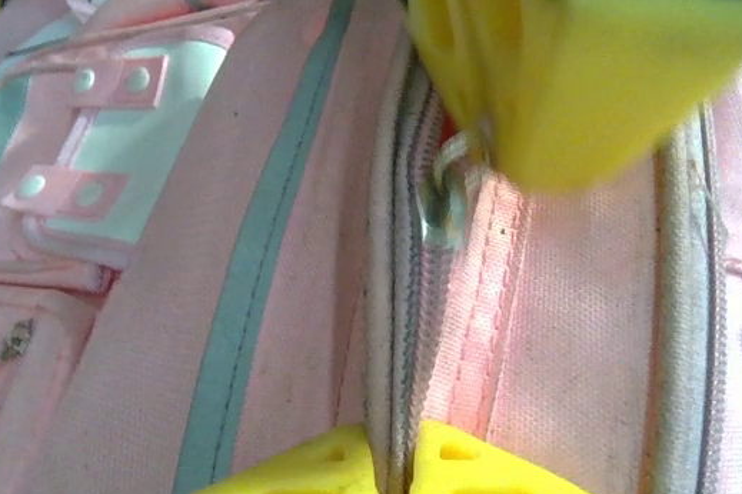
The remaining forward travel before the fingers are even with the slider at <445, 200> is 22 mm.
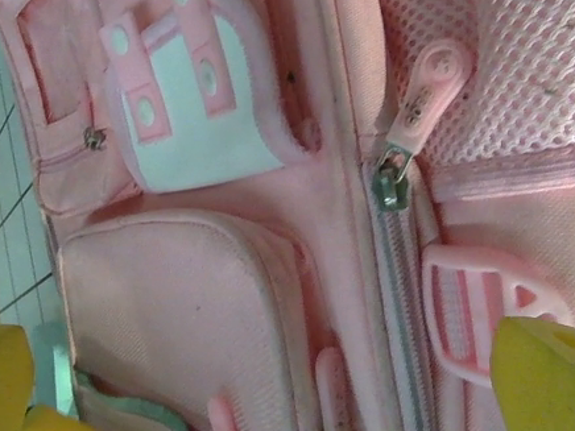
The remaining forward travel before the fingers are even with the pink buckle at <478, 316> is 31 mm.
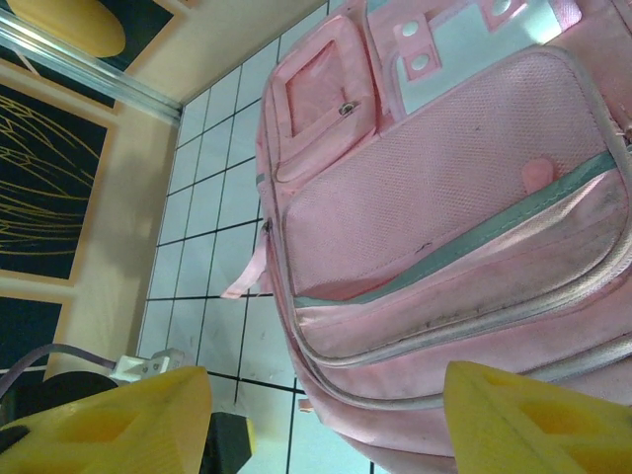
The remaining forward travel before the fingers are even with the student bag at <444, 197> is 150 mm.
